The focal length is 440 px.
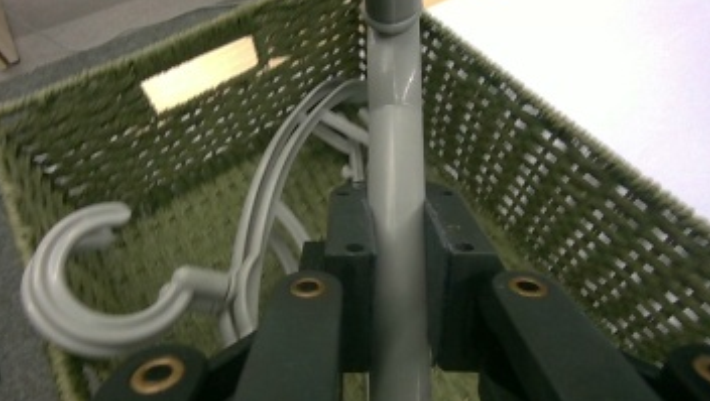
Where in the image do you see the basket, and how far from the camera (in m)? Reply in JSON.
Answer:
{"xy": [575, 196], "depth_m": 0.244}

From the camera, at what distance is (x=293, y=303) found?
6.8cm

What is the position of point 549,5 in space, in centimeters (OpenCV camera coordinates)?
(20.9, -21.0, 46.0)

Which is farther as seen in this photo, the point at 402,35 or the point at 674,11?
the point at 674,11

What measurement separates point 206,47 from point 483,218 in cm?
22.6

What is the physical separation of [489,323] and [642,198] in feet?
0.594

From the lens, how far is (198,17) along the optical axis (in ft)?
4.967

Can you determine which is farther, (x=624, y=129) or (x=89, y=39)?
(x=89, y=39)

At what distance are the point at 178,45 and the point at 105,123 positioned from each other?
0.069 m

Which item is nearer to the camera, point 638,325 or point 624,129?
point 638,325

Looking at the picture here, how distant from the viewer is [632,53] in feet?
1.382

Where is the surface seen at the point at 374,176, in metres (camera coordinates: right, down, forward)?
(0.005, -0.006, 0.107)

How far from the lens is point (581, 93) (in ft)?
1.292

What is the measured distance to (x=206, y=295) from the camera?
21.2 centimetres

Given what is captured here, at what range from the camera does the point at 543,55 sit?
0.420m

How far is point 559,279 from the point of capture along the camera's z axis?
0.963 ft

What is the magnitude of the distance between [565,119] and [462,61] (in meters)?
0.073

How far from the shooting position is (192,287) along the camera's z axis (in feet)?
0.668
